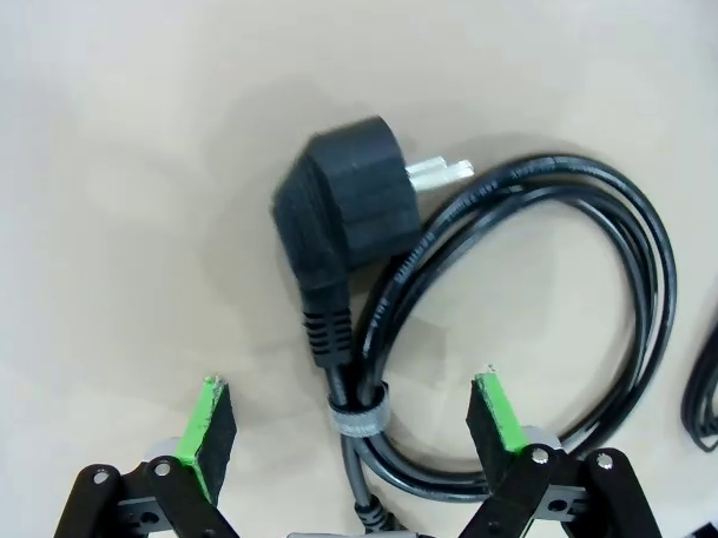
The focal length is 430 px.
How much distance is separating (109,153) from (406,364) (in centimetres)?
12.4

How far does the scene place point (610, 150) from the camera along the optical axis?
0.14 meters

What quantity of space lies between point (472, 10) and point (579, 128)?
5.8 centimetres

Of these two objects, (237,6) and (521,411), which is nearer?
(237,6)

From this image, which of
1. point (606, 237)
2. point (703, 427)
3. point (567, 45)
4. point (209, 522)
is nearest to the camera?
point (209, 522)

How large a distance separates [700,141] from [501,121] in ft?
0.39

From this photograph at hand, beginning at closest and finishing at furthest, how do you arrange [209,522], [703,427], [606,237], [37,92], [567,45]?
[209,522] → [37,92] → [567,45] → [606,237] → [703,427]

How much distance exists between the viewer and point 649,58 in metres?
0.13

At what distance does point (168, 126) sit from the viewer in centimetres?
11.4

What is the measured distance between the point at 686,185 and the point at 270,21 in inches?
7.42

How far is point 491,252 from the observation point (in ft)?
0.48

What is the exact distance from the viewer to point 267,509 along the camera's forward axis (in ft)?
0.53

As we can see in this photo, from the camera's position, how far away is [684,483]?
243mm

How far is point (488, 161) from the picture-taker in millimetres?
135

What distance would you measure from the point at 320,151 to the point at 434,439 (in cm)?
12.6

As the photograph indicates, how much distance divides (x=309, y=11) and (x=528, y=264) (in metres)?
0.12

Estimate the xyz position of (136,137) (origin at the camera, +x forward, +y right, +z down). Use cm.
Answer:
(11.3, -6.7, -4.0)

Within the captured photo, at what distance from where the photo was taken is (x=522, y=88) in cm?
13.0

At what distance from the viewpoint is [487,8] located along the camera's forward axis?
119 mm

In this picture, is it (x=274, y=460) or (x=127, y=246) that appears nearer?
(x=127, y=246)

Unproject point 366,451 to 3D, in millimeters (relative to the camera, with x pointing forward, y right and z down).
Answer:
(150, 3, 68)

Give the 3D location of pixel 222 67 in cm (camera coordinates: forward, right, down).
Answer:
(11.2, -4.0, -6.0)

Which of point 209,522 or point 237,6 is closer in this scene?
point 209,522
